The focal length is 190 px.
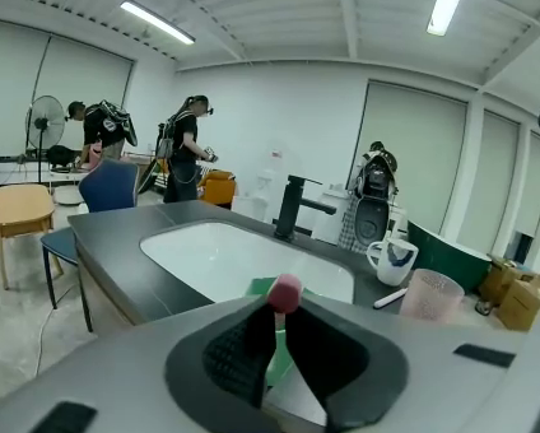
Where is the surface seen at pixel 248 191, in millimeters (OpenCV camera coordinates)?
(-365, -428, 3297)

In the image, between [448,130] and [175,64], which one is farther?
[175,64]

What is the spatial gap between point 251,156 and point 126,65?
321.9 centimetres

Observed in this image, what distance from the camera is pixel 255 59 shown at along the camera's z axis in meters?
2.655

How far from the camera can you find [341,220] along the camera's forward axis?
219.5 cm

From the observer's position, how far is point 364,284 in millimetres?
379

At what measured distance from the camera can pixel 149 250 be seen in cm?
36.4

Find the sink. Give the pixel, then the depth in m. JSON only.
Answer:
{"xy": [214, 256], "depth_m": 0.447}

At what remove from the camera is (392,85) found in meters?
2.191

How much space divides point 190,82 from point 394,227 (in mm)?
4603

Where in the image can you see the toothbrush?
(284, 292)

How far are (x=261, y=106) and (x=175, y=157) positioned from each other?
1.957 meters

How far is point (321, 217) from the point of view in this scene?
232.9cm

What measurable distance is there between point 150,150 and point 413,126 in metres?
4.942

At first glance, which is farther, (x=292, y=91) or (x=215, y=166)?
(x=215, y=166)

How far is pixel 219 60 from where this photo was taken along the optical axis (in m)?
2.932

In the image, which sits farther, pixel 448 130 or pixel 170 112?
pixel 170 112

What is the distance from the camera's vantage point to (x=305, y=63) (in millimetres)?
2555

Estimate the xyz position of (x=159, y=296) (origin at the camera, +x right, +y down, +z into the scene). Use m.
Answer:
(-0.155, 0.114, 0.245)
